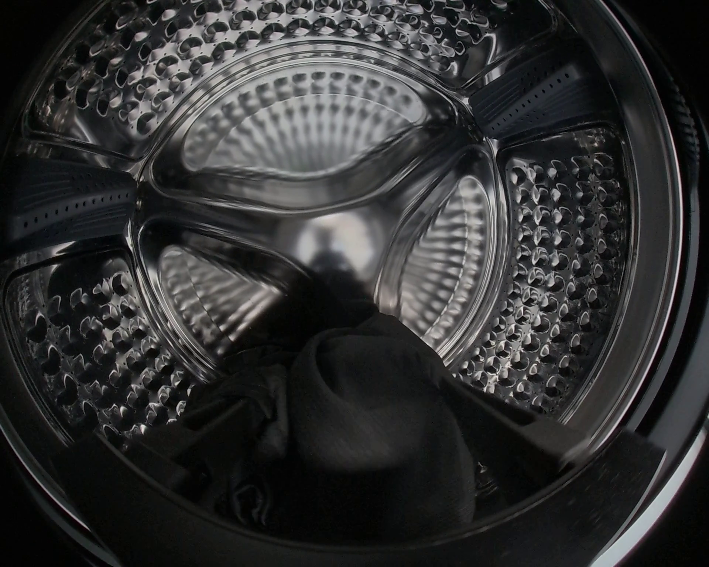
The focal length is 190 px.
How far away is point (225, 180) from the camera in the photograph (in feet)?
0.491

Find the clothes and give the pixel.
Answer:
[369, 436]

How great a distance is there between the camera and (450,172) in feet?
0.647

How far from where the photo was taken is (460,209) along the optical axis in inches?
8.80

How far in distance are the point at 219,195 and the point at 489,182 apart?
33.4 centimetres

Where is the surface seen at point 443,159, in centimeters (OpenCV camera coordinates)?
(10.5, -14.6, 18.9)

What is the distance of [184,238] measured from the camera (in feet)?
0.529

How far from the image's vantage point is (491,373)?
0.723 feet

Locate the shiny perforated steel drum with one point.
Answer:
[568,244]

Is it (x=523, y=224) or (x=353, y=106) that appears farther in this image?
(x=523, y=224)

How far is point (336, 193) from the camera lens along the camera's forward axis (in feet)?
0.533

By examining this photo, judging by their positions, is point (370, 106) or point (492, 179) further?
point (492, 179)

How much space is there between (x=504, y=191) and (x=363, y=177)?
21.7cm

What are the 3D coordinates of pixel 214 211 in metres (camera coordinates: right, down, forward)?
(-0.136, -0.070, 0.155)

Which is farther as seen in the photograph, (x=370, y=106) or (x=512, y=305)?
(x=512, y=305)

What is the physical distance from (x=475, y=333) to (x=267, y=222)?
12.23 inches

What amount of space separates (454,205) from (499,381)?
0.802 ft

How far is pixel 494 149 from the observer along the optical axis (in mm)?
199

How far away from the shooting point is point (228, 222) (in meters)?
0.160
